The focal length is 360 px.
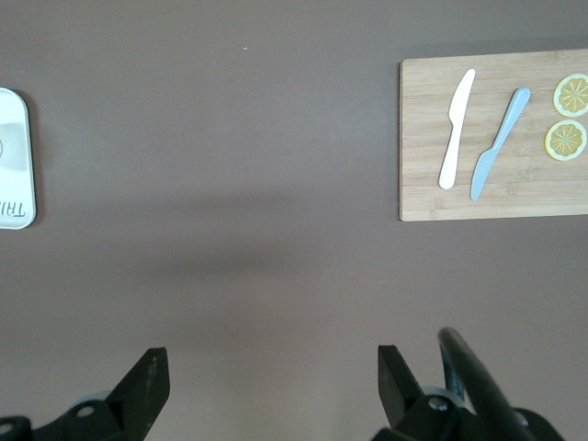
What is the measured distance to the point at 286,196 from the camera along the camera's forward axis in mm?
563

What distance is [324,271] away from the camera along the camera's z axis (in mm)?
583

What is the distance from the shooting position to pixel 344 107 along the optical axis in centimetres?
53.5

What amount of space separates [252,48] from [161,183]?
0.821 ft

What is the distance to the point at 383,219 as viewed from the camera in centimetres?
56.4

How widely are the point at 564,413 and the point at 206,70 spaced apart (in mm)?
830

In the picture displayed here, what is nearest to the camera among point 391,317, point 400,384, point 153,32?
point 400,384

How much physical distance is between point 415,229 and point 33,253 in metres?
0.636

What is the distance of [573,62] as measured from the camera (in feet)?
1.650

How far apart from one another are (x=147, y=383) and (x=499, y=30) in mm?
614

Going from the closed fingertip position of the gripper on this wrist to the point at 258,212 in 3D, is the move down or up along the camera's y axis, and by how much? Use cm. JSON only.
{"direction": "up", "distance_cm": 7.5}

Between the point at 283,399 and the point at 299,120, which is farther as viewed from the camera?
the point at 283,399

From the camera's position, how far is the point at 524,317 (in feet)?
1.925

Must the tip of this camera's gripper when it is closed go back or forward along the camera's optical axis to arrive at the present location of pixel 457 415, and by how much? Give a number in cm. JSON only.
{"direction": "back", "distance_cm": 6.4}

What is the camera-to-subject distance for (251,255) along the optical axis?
58.2 cm

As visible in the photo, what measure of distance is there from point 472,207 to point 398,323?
224mm

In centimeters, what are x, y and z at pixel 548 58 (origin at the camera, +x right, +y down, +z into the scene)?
(36.0, -23.4, 50.3)

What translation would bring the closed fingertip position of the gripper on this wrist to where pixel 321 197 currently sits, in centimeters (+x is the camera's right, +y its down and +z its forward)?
(5.0, -9.9, 39.7)

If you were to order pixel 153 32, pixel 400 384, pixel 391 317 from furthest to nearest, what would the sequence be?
1. pixel 391 317
2. pixel 153 32
3. pixel 400 384

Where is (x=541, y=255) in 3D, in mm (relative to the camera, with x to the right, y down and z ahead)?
(395, 55, 567)

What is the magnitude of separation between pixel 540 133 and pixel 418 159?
0.600ft

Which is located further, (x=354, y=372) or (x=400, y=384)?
(x=354, y=372)

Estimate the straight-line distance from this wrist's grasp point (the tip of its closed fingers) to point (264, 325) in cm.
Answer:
45.8

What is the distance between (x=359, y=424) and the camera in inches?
24.94

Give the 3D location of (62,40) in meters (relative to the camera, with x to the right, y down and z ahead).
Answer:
(-0.352, -0.273, 0.531)

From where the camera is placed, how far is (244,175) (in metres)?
0.559

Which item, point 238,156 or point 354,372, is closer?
point 238,156
